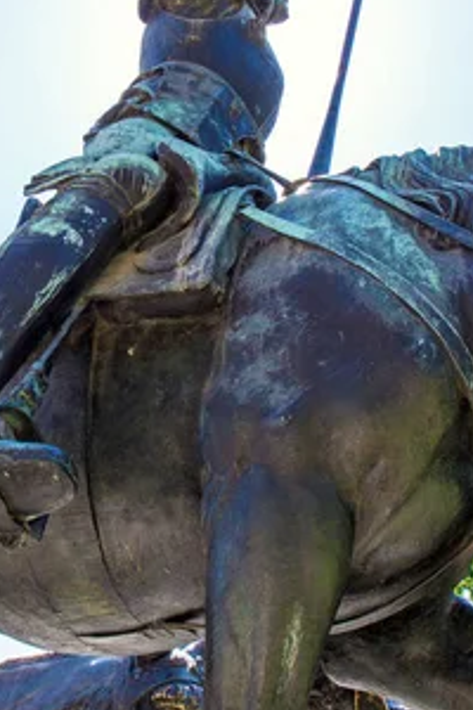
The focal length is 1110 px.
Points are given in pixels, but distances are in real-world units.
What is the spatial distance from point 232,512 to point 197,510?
0.33m

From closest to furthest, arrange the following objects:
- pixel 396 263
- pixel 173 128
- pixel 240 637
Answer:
pixel 240 637 < pixel 396 263 < pixel 173 128

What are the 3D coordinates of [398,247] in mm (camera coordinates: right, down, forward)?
(430, -287, 2970)

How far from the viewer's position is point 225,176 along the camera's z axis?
3462mm

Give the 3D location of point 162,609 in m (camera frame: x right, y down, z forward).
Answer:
(-0.20, 0.69, 3.07)

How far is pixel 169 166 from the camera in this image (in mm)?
3303

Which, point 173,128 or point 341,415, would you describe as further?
point 173,128

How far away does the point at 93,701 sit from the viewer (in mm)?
3975

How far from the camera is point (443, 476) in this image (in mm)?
2736

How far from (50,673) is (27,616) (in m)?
1.04

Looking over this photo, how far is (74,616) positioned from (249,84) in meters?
1.99

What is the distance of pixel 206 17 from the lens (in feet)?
13.0

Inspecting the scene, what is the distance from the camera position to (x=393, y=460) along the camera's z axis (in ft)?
8.60

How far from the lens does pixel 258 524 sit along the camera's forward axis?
2.51 metres

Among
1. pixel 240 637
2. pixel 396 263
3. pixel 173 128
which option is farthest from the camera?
pixel 173 128

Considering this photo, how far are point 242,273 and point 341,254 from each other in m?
0.29

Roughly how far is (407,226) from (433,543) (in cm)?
85

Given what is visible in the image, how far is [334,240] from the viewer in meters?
2.96

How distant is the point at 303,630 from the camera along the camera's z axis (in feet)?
8.01

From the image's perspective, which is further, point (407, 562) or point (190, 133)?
point (190, 133)

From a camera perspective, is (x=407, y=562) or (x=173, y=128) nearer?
(x=407, y=562)

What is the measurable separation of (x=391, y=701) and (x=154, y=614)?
3.39 feet

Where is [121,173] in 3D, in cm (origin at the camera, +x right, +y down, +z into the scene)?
(-33, -52, 318)
